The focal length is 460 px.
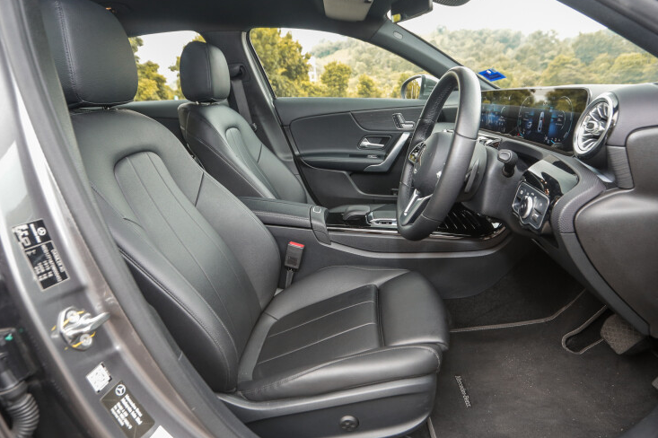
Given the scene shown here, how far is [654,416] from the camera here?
920 mm

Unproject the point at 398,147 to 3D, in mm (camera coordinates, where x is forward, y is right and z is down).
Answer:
(2756, 418, -425)

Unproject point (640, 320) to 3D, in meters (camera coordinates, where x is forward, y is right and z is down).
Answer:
(0.97, 0.69, 0.23)

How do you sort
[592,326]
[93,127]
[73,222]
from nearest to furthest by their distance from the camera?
[73,222] < [93,127] < [592,326]

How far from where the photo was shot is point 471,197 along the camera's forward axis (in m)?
1.40

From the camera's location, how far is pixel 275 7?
9.25ft

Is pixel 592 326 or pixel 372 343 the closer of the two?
pixel 372 343

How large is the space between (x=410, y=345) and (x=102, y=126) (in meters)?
0.93

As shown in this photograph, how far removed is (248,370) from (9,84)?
0.85 m

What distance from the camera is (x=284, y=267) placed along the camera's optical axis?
1759mm

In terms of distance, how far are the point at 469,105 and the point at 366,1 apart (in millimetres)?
1656

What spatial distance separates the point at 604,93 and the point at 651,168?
21cm

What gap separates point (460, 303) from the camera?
175cm

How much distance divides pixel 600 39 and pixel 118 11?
2.52 m

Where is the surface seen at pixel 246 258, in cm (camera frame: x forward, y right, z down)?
(153, -27, 13)

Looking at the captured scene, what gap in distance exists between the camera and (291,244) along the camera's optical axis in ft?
5.71

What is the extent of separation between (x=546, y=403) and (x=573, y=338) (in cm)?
30

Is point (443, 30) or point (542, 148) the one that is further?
point (443, 30)

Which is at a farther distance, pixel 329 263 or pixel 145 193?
pixel 329 263

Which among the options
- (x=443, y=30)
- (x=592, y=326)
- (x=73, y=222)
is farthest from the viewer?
(x=443, y=30)

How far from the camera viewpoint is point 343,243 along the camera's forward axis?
1727 millimetres

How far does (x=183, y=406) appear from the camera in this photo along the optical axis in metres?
0.77

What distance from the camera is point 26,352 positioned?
663 mm
